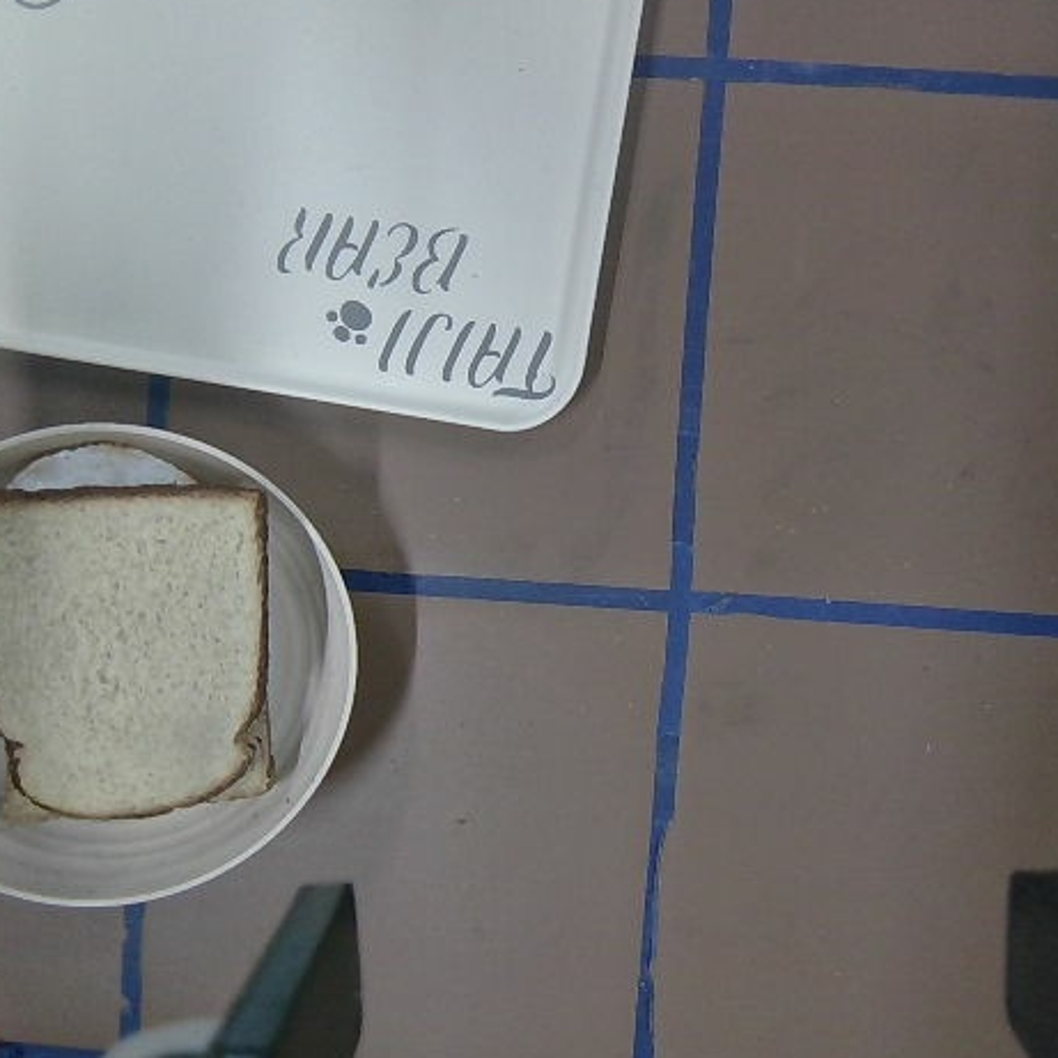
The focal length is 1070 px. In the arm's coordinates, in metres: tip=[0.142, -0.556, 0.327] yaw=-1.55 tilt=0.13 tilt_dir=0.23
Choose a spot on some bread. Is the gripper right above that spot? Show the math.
Bread: at (120, 590)
Spot straight below the gripper: (646, 650)
Error right in the picture ≈ -0.218 m
Error up in the picture ≈ 0.036 m
Picture right, in the arm's axes = (cos(yaw), sin(yaw)) = (cos(-1.55), sin(-1.55)) = (0.021, -1.000)
Picture up, in the arm's axes = (-sin(yaw), cos(yaw)) = (1.000, 0.021)
Move = error right × picture right + error up × picture up = -0.218 × (0.021, -1.000) + 0.036 × (1.000, 0.021) = (0.031, 0.219) m
New position = tip + move = (0.142, -0.556) + (0.031, 0.219) = (0.173, -0.337) m
Length of the move = √(0.031² + 0.219²) = 0.221 m
Lined up (within 0.02 m)? 0.221 ≥ 0.02, so no
